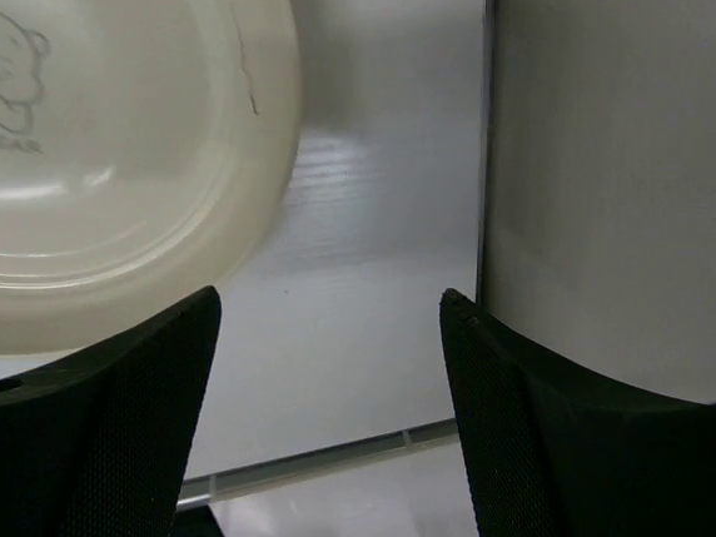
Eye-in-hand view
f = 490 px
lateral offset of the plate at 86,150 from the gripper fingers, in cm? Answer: 8.8 centimeters to the left
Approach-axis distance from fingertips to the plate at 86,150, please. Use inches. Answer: 2.1 inches
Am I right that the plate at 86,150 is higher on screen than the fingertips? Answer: yes
